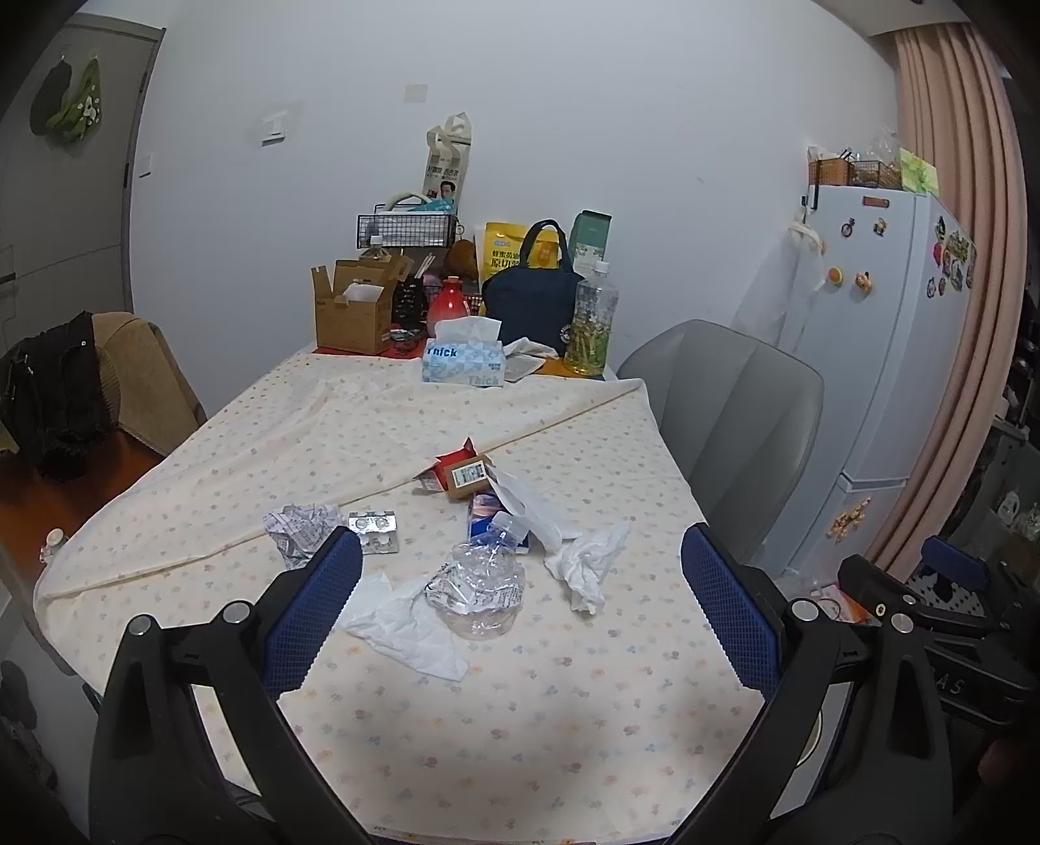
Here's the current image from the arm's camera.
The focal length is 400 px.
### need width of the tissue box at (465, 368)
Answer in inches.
5.2 in

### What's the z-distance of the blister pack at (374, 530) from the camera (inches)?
12.6 in

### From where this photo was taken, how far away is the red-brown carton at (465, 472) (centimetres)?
40.1 cm

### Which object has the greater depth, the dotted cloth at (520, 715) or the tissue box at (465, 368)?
the tissue box

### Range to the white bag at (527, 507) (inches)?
13.4 in

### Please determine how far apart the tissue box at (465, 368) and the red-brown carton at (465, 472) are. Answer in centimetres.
28.6 cm

